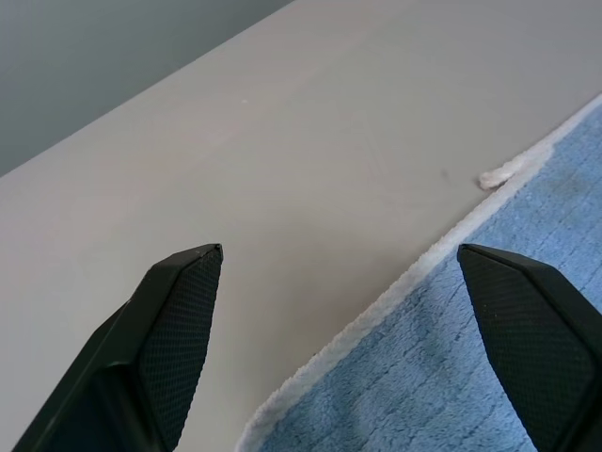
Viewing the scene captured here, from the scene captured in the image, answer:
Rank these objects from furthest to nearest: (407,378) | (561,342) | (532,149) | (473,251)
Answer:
1. (532,149)
2. (407,378)
3. (473,251)
4. (561,342)

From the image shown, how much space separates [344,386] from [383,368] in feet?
0.057

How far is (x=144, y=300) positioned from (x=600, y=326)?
79mm

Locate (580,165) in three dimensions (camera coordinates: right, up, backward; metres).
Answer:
(0.158, 0.035, -0.207)

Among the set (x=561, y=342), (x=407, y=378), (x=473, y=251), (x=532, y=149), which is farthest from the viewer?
(x=532, y=149)

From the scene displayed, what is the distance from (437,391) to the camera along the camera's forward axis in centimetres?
14.0

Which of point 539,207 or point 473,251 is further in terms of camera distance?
point 539,207

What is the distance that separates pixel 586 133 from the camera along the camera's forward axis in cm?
22.3

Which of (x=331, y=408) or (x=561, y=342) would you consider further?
(x=331, y=408)

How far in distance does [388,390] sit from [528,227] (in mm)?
114

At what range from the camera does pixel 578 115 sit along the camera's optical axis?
236 mm

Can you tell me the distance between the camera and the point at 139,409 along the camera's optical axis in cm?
6.0

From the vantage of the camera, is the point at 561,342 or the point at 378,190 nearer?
the point at 561,342

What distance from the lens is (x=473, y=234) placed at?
0.645 ft

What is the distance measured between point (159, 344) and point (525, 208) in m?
0.200

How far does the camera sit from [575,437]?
61mm

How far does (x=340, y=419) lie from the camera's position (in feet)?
0.471

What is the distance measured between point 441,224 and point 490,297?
12.5 centimetres

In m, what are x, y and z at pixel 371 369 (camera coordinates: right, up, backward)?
(0.029, -0.059, -0.153)

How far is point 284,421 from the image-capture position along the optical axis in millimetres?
146

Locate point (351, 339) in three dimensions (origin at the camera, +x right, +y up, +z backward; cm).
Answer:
(2.2, -5.0, -16.5)

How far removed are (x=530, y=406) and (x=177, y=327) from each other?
7.0 centimetres

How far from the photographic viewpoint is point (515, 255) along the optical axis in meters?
0.084
